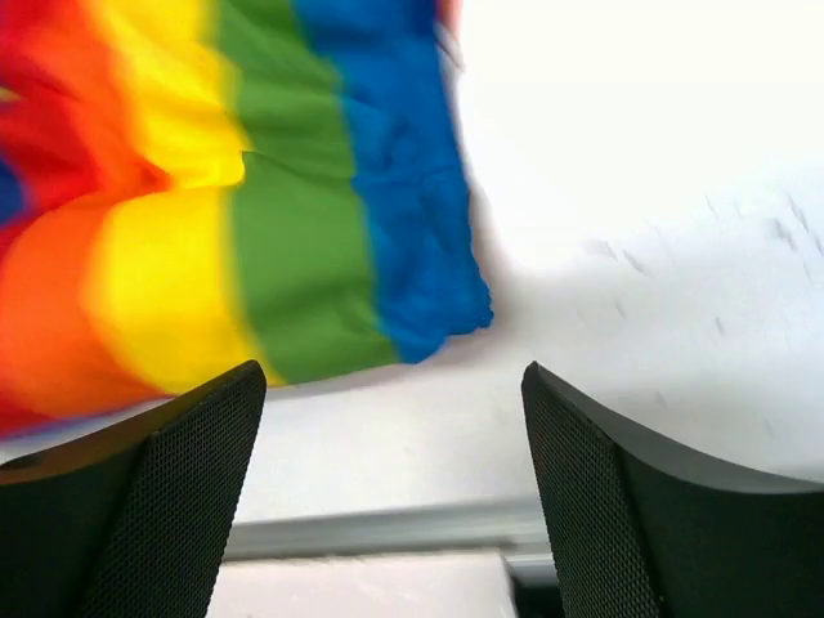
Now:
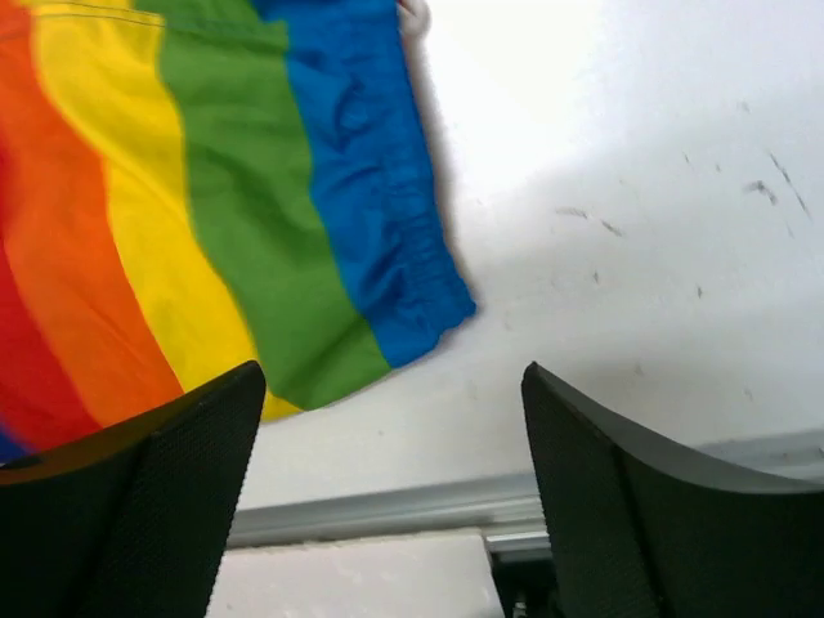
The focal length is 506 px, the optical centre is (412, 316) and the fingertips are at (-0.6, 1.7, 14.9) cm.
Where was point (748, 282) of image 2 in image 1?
[768, 320]
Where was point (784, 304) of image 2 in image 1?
[804, 343]
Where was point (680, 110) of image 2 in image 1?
[704, 164]
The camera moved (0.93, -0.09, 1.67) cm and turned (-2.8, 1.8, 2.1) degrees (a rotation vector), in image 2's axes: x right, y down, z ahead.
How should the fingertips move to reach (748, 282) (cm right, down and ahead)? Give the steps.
Match in image 1: (768, 320)
Lens distortion: small
Corrected for the turn = (768, 320) rotated by (2.8, -1.8, -2.1) degrees = (745, 283)
Disparity in x = 745 − 748 = -3 px, too small to triangulate
Depth by eye ≈ 24.8 cm
Right of the camera ≈ 16.7 cm
Down from the camera ≈ -1.7 cm
From the fingertips = (right, down, depth) − fingertips = (16.7, -1.7, 24.8) − (-0.6, 1.7, 14.9) = (17.3, -3.4, 9.9) cm
Would closing now pinch that exact spot? no
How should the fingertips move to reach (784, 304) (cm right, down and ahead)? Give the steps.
Match in image 1: (804, 343)
Lens distortion: small
Corrected for the turn = (804, 343) rotated by (2.8, -1.8, -2.1) degrees = (779, 304)
Disparity in x = 779 − 784 = -5 px, too small to triangulate
Depth by eye ≈ 24.6 cm
Right of the camera ≈ 18.4 cm
Down from the camera ≈ -0.6 cm
From the fingertips = (right, down, depth) − fingertips = (18.4, -0.6, 24.6) − (-0.6, 1.7, 14.9) = (19.0, -2.3, 9.7) cm
Would closing now pinch that exact spot? no
